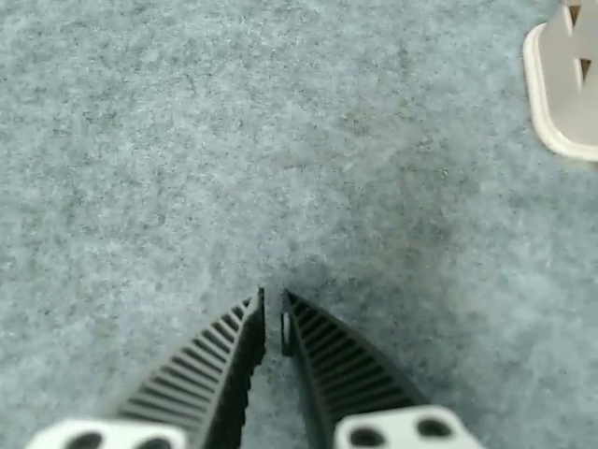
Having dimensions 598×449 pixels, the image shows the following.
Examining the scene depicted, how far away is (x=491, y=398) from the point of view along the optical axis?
0.513 feet

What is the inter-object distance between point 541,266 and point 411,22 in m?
0.11

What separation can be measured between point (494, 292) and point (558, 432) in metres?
0.06

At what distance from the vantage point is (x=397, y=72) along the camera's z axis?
0.18m

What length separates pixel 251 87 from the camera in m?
0.18

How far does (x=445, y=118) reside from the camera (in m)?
0.17

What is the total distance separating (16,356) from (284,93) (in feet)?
0.47

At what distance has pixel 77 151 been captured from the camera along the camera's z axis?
0.560 feet

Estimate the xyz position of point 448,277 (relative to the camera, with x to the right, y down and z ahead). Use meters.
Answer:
(0.060, 0.022, 0.163)

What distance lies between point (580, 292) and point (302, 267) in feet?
0.35

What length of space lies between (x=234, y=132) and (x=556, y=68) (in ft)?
0.43

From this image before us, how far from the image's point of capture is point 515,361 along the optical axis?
0.521ft

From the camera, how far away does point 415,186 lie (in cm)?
16.8

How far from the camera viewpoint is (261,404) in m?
0.15

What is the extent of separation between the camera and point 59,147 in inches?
6.72

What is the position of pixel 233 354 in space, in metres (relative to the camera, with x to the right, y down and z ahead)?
(-0.013, 0.030, 0.096)

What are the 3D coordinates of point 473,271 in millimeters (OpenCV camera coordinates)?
(70, 20, 164)

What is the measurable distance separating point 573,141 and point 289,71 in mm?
118
